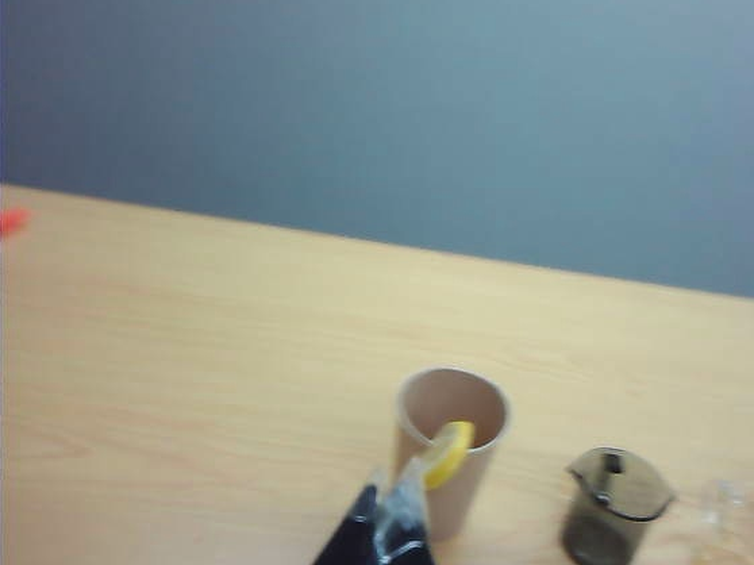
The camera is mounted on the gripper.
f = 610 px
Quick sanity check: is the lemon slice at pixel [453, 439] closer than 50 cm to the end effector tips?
Yep
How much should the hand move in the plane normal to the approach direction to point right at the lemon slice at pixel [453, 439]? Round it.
1 cm right, 17 cm down
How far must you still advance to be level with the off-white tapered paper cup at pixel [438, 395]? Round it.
26 cm
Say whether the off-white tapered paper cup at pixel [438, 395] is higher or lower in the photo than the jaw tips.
Higher
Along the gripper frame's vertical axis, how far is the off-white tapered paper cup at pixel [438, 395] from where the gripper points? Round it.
20 cm down
